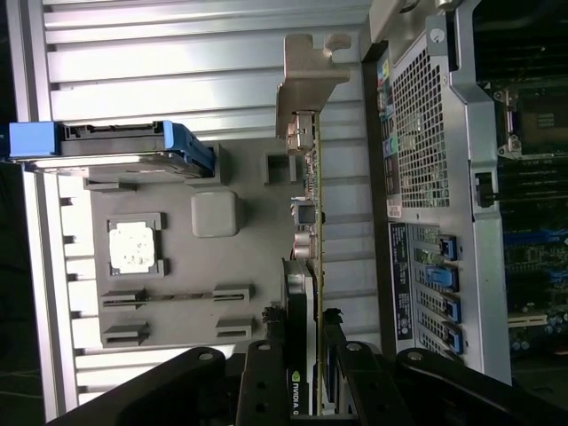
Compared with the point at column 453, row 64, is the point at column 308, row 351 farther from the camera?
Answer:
nope
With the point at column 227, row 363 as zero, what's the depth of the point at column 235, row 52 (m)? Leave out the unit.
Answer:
0.253
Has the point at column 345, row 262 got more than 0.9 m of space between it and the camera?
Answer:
nope
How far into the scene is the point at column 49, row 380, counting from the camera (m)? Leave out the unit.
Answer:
0.366
